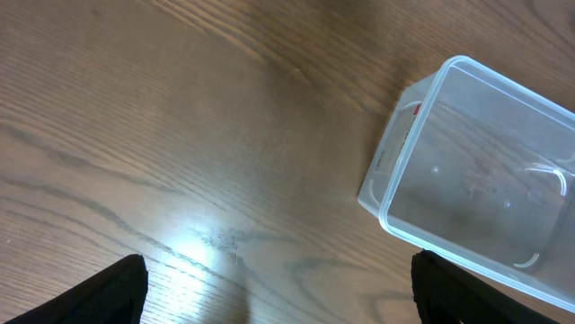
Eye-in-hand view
How far laterally do the gripper fingers have to travel to be aligned with the container at (468, 190)? 24.0 cm to the right
Is the container at (468, 190) beyond where the jaws end up after a 10 cm advance along their pointing direction? yes
